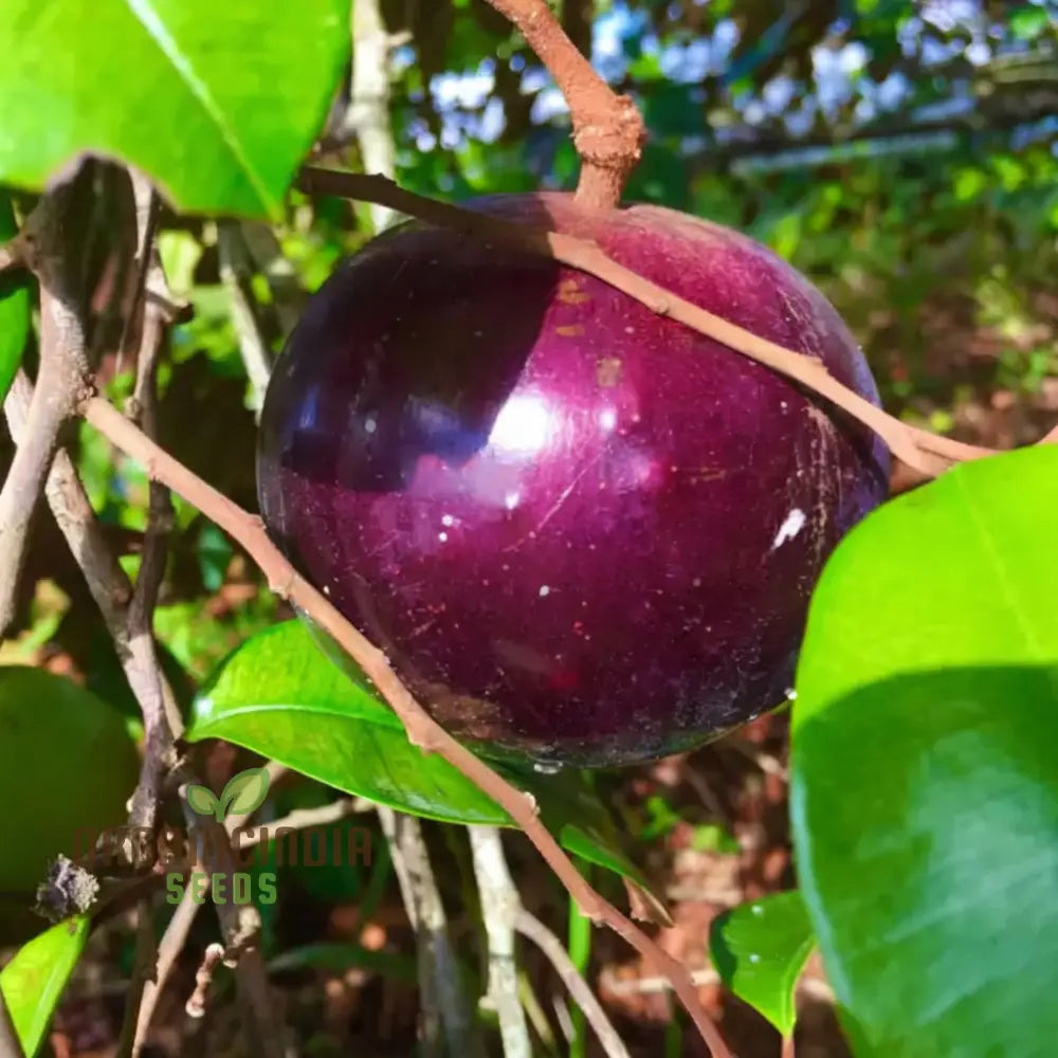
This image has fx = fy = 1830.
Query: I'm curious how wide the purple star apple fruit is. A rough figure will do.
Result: Approximately 3in.
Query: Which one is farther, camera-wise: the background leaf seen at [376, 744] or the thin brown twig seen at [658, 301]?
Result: The background leaf.
